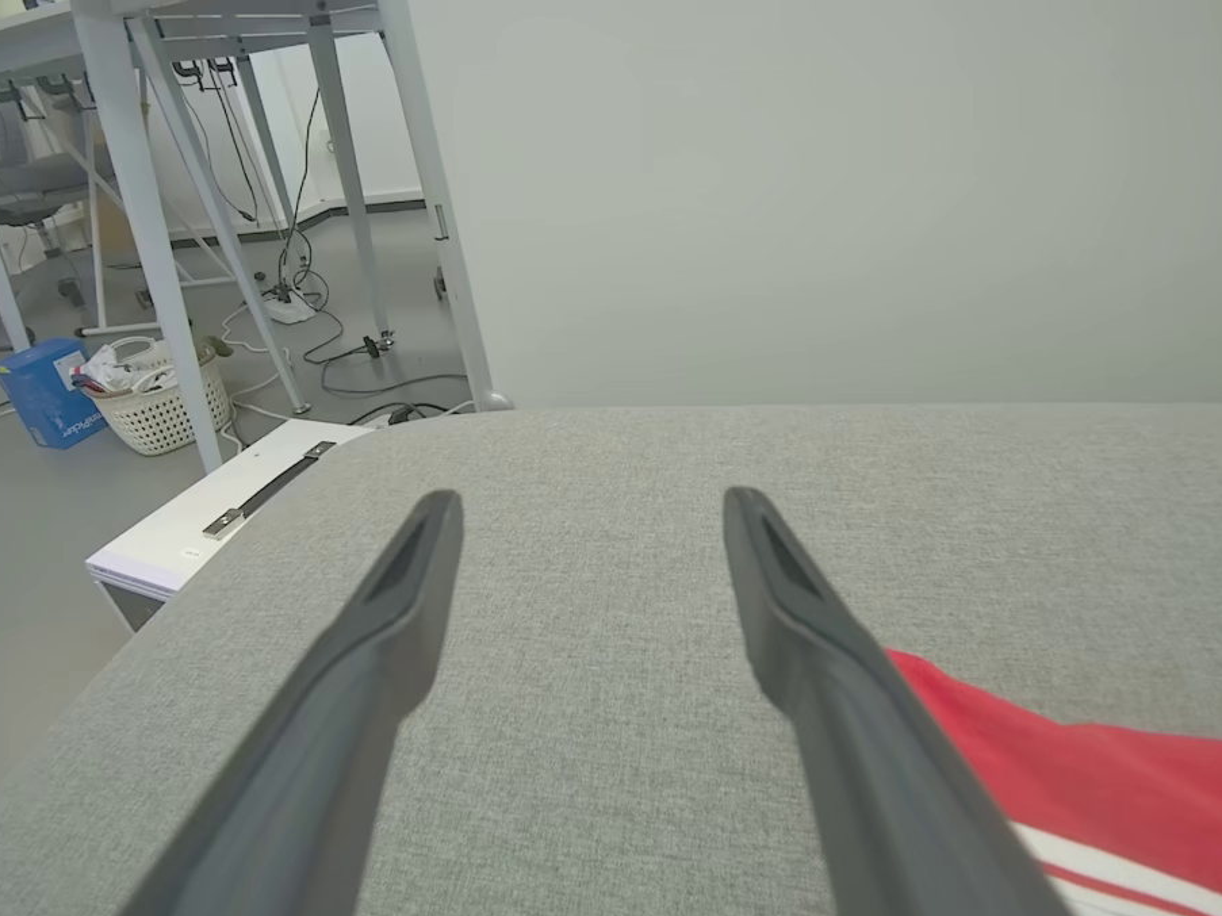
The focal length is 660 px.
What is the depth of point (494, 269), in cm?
69.4
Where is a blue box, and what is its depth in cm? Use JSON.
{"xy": [58, 410], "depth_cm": 144.1}
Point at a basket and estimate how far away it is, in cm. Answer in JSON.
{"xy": [142, 414], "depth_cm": 132.0}
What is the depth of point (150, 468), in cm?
136.1
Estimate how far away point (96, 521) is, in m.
1.23
